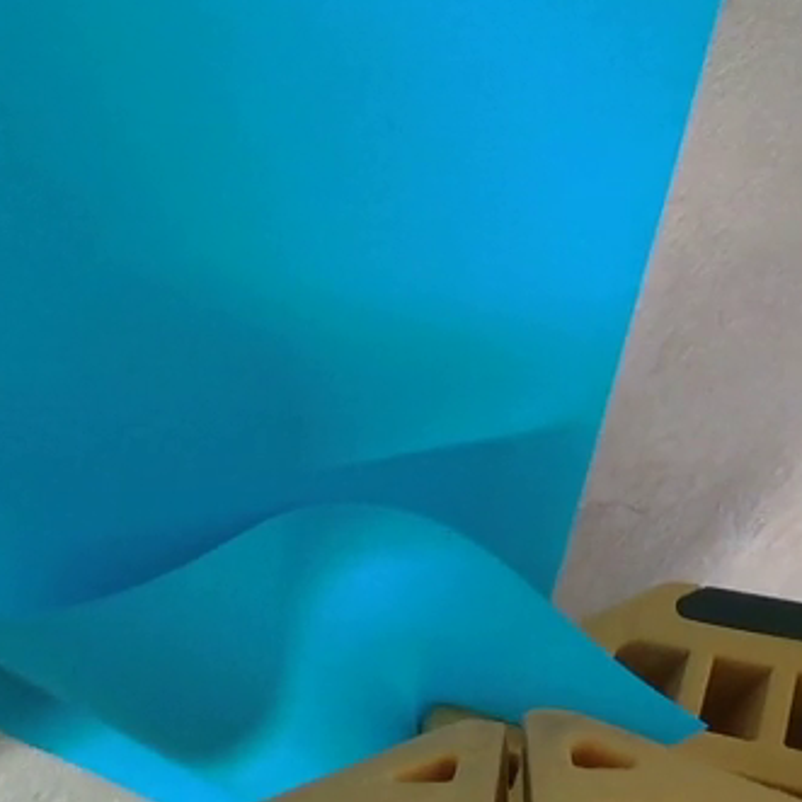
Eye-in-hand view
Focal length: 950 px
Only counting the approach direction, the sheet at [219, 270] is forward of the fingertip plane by 14 millimeters.
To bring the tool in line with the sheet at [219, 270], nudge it left.
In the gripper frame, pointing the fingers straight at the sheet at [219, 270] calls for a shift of 27 millimeters left and 45 millimeters up.
